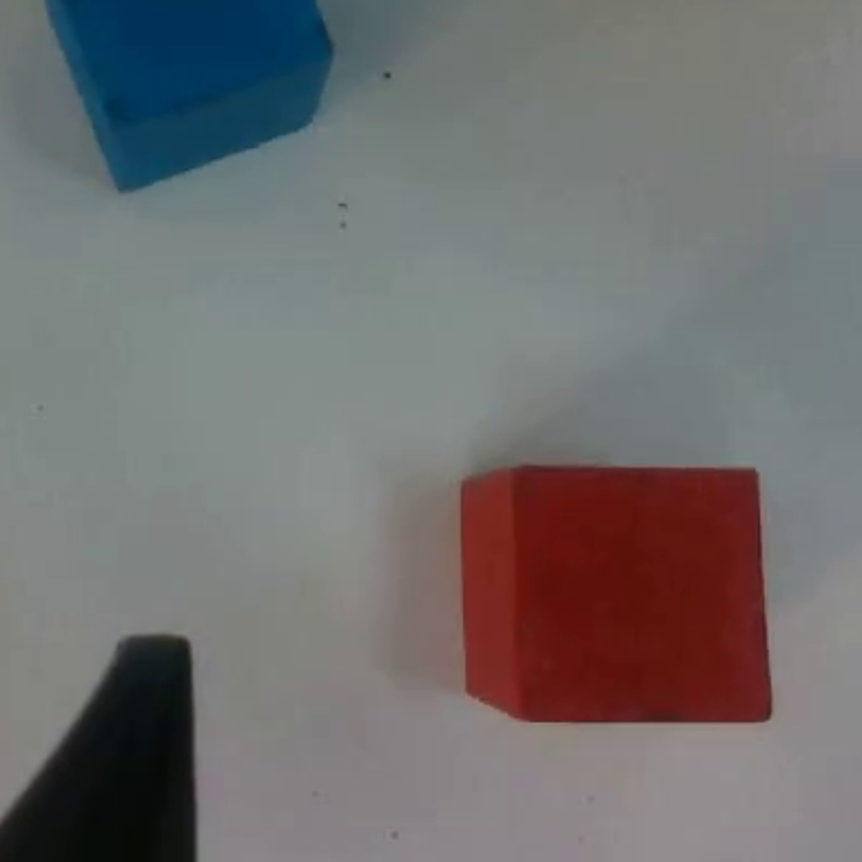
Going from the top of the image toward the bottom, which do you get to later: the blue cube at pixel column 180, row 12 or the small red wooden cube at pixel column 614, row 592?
the small red wooden cube
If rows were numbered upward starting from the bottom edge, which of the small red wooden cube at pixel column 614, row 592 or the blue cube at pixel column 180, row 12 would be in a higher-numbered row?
the blue cube
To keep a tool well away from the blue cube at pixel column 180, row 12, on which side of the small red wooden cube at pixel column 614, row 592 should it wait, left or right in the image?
right
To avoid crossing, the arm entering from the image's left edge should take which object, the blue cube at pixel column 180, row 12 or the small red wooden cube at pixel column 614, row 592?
the blue cube
